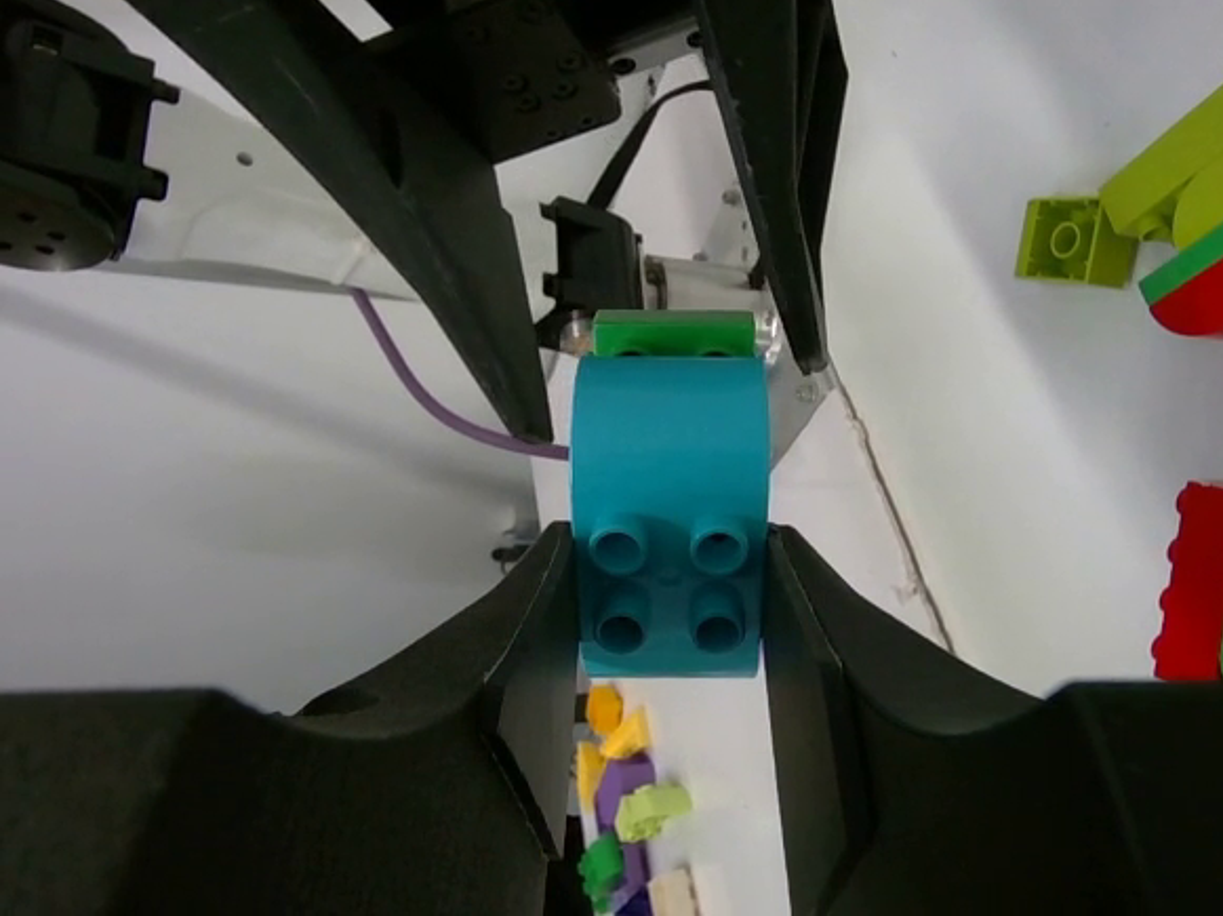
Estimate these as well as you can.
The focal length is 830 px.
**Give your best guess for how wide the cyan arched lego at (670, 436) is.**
approximately 0.031 m

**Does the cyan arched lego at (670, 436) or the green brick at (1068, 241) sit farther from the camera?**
the green brick

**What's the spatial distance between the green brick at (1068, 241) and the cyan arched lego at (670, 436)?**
approximately 0.244 m

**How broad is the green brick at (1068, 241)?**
approximately 0.041 m

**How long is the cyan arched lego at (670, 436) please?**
approximately 0.054 m

